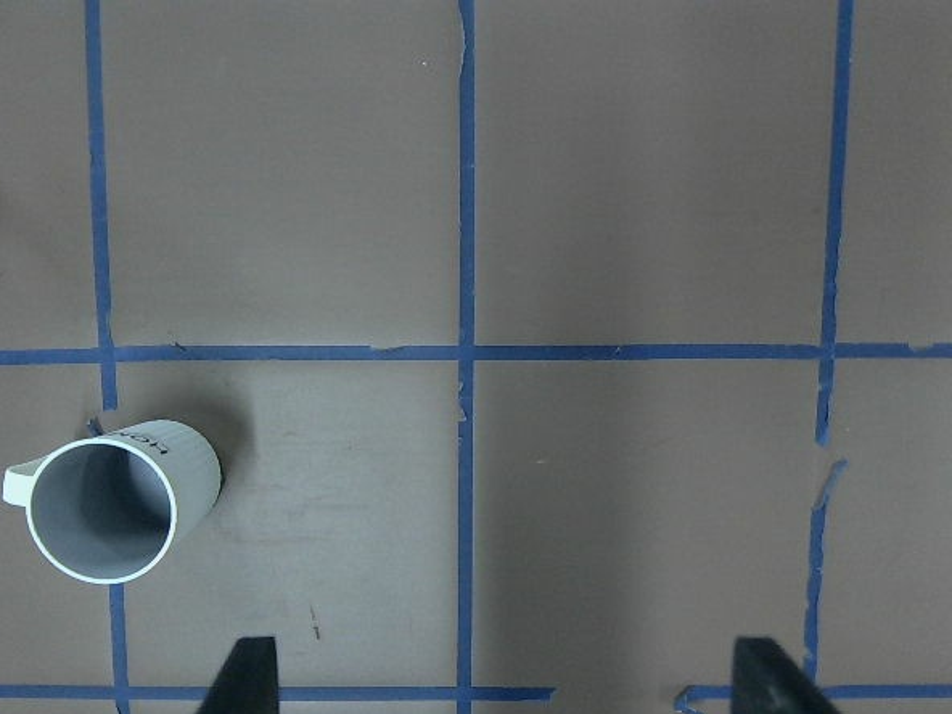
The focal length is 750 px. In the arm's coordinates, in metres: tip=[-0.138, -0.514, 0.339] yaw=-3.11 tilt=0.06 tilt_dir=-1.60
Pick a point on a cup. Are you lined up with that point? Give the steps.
Cup: pixel (113, 497)
Going straight down, the gripper lands at: (462, 446)
Error right in the picture ≈ -0.237 m
Error up in the picture ≈ -0.030 m
Picture right, in the arm's axes = (cos(yaw), sin(yaw)) = (cos(-3.11), sin(-3.11)) = (-1.000, -0.032)
Picture up, in the arm's axes = (-sin(yaw), cos(yaw)) = (0.032, -1.000)
Move = error right × picture right + error up × picture up = -0.237 × (-1.000, -0.032) + (-0.030) × (0.032, -1.000) = (0.236, 0.038) m
New position = tip + move = (-0.138, -0.514) + (0.236, 0.038) = (0.098, -0.476) m
Distance to move = √(0.236² + 0.038²) = 0.239 m
Lined up (within 0.02 m)? 0.239 ≥ 0.02, so no
